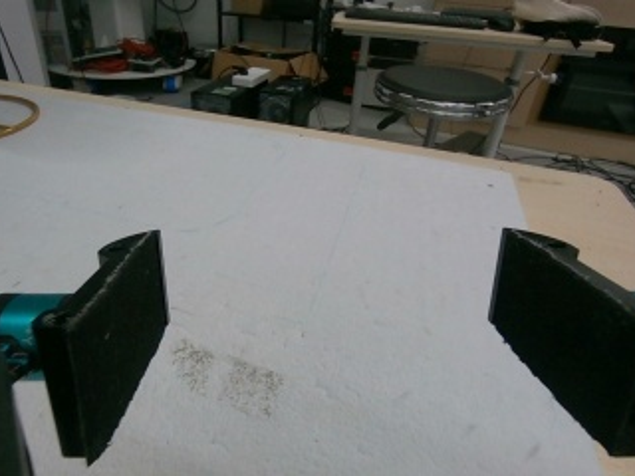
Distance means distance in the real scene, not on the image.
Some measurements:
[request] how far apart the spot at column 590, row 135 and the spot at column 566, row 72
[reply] Approx. 0.35m
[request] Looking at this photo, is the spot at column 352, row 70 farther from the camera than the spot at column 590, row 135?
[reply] Yes
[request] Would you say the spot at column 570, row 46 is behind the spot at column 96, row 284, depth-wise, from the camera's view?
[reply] Yes
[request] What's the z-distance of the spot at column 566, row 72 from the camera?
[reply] Approx. 2.10m
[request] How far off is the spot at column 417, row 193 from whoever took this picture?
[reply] Approx. 0.34m
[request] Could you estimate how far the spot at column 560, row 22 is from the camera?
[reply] Approx. 1.29m
